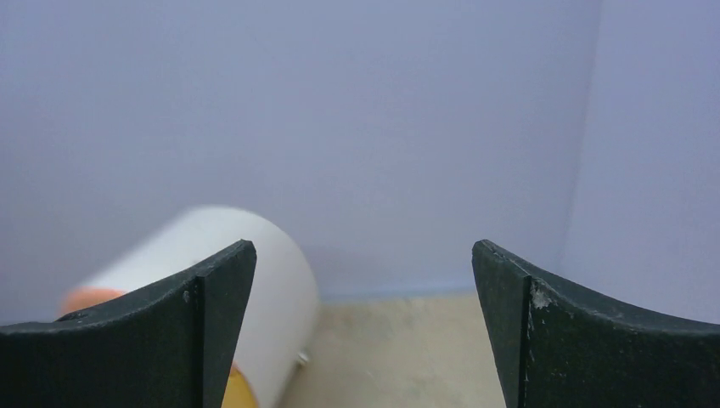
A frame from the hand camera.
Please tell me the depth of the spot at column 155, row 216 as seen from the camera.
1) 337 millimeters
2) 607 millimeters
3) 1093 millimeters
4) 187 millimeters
2) 607 millimeters
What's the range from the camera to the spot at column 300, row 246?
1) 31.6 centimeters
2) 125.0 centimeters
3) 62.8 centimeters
3) 62.8 centimeters
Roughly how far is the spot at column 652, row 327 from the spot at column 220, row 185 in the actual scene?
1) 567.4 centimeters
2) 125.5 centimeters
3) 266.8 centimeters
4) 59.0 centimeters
4) 59.0 centimeters
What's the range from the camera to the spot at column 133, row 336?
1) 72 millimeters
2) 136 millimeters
1) 72 millimeters
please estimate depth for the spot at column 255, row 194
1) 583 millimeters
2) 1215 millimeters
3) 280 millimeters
1) 583 millimeters
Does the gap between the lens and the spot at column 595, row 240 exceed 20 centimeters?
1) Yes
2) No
1) Yes
